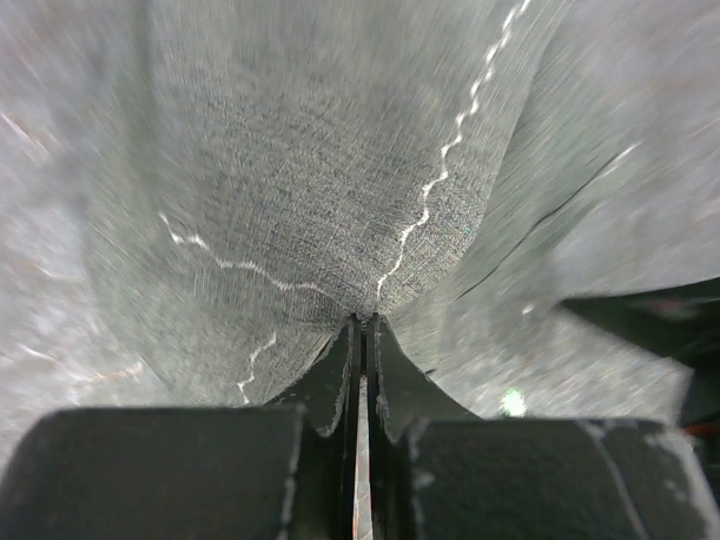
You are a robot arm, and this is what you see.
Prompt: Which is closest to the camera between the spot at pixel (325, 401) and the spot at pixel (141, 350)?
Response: the spot at pixel (325, 401)

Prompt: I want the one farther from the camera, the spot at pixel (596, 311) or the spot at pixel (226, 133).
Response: the spot at pixel (596, 311)

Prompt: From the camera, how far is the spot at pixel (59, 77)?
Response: around 0.203 metres

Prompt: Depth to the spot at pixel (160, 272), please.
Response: around 0.237 metres

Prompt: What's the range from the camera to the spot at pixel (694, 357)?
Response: around 0.243 metres

